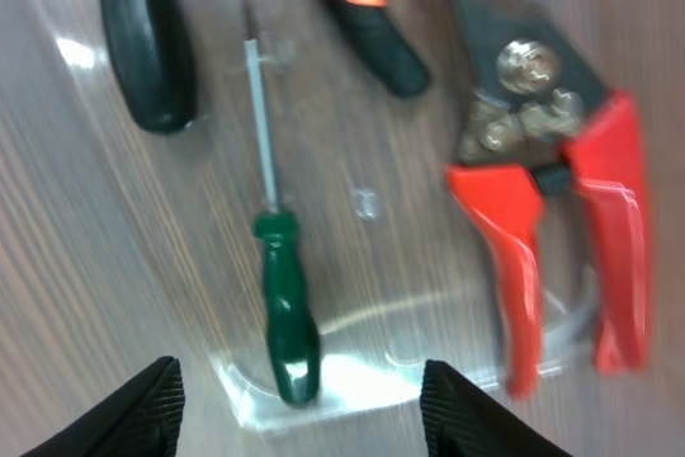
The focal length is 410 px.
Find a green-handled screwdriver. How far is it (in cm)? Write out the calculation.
Location: (286, 316)
Endpoints: (245, 50), (304, 405)
Apparent size = √((304 - 245)² + (405 - 50)²) = 360 px
Actual size ≈ 12.0 cm
Distance from the camera = focal length × actual size / apparent size = 410 × 12.0 / 360 = 13.7 cm
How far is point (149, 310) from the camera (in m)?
0.161
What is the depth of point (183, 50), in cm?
12.0
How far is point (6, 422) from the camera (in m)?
0.183
